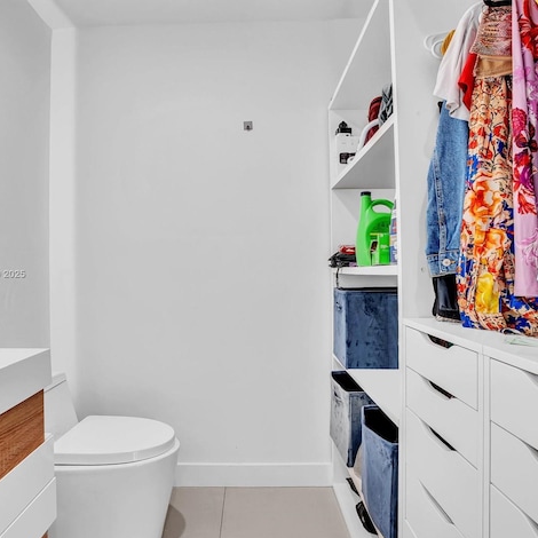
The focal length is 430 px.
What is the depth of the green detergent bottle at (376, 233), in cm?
170.6
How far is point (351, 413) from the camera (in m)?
1.765
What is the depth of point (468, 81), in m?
0.977
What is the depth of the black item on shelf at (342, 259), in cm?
194.0
